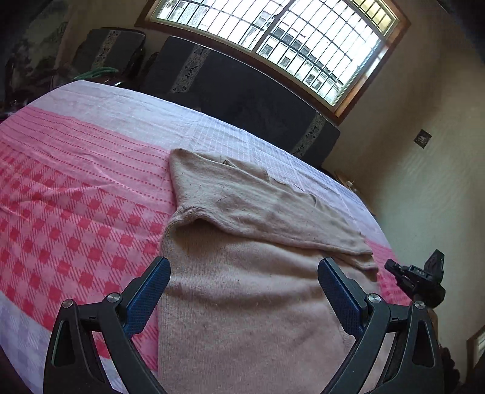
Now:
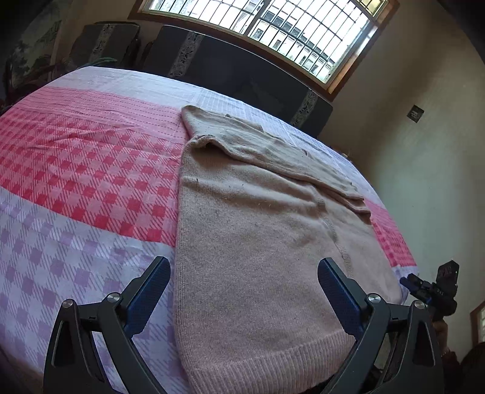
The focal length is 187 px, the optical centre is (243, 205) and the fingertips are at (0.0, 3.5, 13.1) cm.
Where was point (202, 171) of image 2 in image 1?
[187, 263]
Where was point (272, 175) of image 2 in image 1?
[275, 253]
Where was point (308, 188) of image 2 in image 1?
[315, 261]
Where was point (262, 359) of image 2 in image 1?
out of view
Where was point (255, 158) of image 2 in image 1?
[257, 230]
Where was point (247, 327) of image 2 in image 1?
out of view
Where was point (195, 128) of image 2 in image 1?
[183, 189]
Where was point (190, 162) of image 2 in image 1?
[172, 252]
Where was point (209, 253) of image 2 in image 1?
[196, 377]
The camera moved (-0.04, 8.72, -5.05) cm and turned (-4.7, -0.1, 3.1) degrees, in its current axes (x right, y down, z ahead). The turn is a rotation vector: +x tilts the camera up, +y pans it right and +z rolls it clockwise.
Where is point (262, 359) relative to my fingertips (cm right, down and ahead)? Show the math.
Same point in image 1: out of view, so can't triangulate
Depth: about 10.8 cm
Right of the camera: about 1.5 cm
Down from the camera: about 12.0 cm
From the fingertips = (right, down, depth) - fingertips = (1.5, 12.0, 10.8) - (0.0, 3.5, 13.1) = (1.5, 8.5, -2.3) cm
Is that point where the fingertips would close? no
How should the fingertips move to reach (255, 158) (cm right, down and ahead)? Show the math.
Same point in image 1: (257, 230)
Lens distortion: small
Corrected for the turn = (257, 230) rotated by (4.7, 0.1, -3.1) degrees = (258, 214)
Disparity in y = 214 - 158 = 56 px
Pixels from centre = 214 - 205 = 9 px
Depth = (focal length * move down - pixels from centre * move ahead) / disparity = (187 * 8.72 - 9 * (-5.05)) / 56 = (1630.64 - (-45.45)) / 56 = 1676.09 / 56 = 29.9 cm
Right of the camera = (x - centre x) * depth / focal length = (255 - 243) * 29.9 / 187 = 1.9 cm
Down from the camera = (y - centre y) * depth / focal length = (158 - 205) * 29.9 / 187 = -7.5 cm
From the fingertips = (right, down, depth) - fingertips = (1.9, -7.5, 29.9) - (0.0, 3.5, 13.1) = (1.9, -11.0, 16.8) cm
Is that point where the fingertips would close? no
